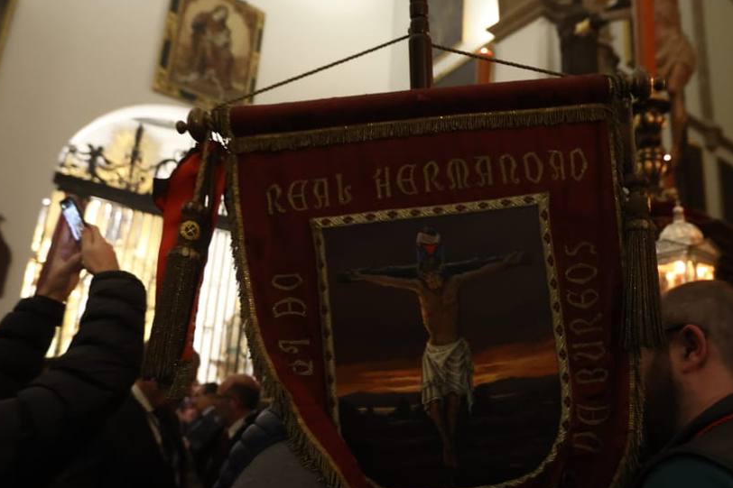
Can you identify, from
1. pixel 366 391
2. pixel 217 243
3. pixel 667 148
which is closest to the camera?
pixel 366 391

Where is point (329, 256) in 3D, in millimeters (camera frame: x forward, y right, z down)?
(1121, -59, 22)

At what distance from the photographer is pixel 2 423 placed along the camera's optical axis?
126cm

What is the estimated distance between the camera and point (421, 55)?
1366 mm

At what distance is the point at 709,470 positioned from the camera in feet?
3.04

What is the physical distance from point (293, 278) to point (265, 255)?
0.06 meters

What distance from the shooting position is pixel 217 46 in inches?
279

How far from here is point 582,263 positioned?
109 cm

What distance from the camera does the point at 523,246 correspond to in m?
1.08

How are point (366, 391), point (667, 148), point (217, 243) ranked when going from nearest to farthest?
point (366, 391) < point (667, 148) < point (217, 243)

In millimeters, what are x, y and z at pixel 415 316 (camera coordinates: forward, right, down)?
(1086, 82, 119)

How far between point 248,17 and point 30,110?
96.6 inches

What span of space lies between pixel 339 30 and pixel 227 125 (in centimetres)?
722

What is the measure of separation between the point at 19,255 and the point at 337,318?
5260 millimetres

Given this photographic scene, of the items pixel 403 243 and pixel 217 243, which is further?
pixel 217 243

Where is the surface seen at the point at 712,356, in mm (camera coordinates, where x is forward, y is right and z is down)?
(1167, 641, 209)

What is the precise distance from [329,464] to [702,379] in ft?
2.30

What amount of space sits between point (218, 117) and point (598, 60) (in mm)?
4651

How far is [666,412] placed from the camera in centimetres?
123

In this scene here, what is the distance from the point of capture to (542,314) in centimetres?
108

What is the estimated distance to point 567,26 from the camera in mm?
5350

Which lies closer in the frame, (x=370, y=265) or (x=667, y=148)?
(x=370, y=265)

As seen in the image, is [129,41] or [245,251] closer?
[245,251]
